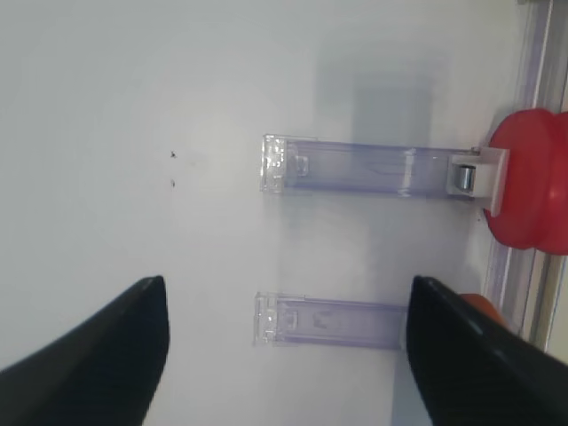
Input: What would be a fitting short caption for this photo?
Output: Clear plastic pieces on a white surface
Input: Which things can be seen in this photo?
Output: Two long clear plastic pieces, a rounded red object, a partly hidden orange-red object and two dark gripper fingers are in view on a pale surface.
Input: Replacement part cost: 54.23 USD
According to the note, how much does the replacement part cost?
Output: The replacement part costs 54.23 USD.
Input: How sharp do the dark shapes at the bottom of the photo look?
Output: Blurry and out of focus
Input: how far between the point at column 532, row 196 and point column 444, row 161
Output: about 3.0in
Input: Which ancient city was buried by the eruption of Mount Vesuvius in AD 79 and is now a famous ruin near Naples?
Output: Pompeii
